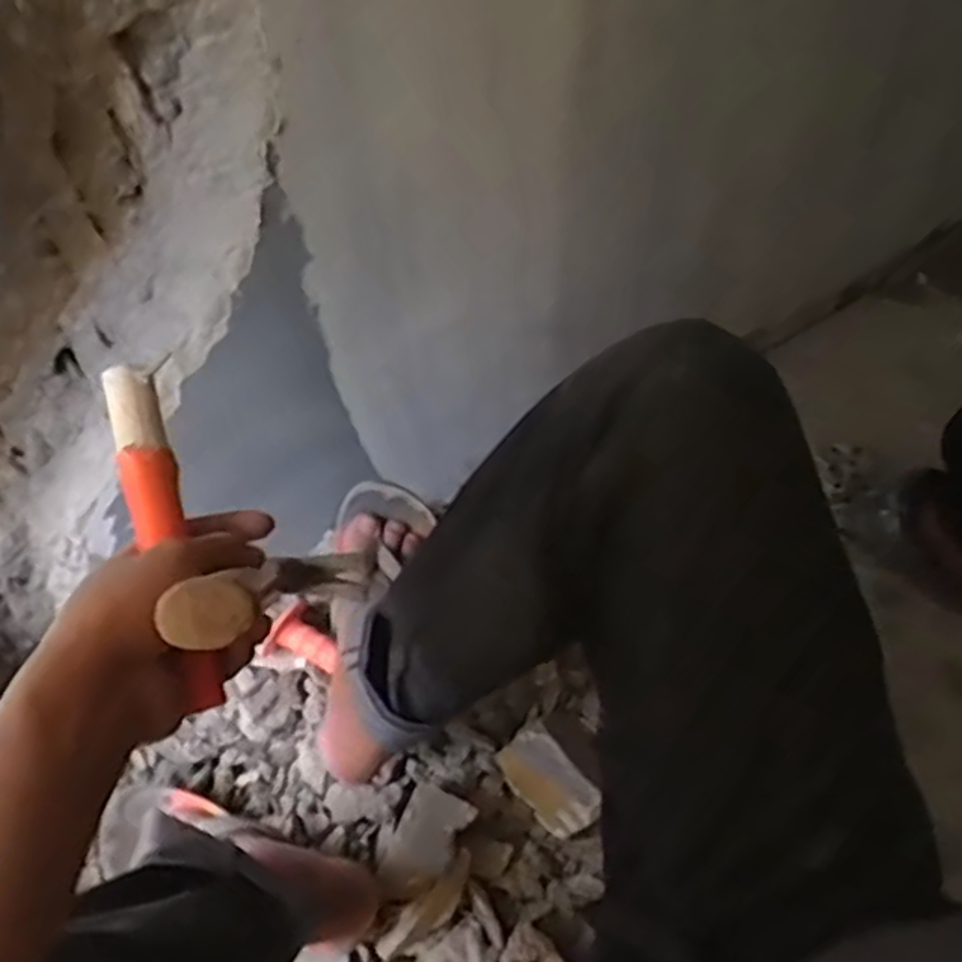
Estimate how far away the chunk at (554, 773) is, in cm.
84.4
